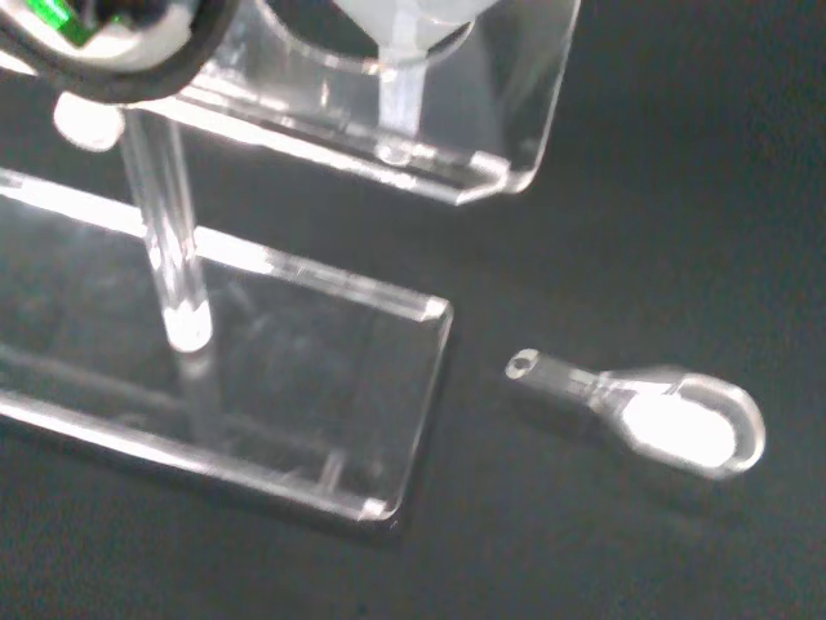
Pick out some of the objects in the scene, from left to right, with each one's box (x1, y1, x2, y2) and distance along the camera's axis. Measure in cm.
clear acrylic stand: [0, 0, 578, 521]; 31.9 cm
clear glass tube: [121, 110, 213, 353]; 22.3 cm
white plastic funnel: [334, 0, 498, 165]; 14.4 cm

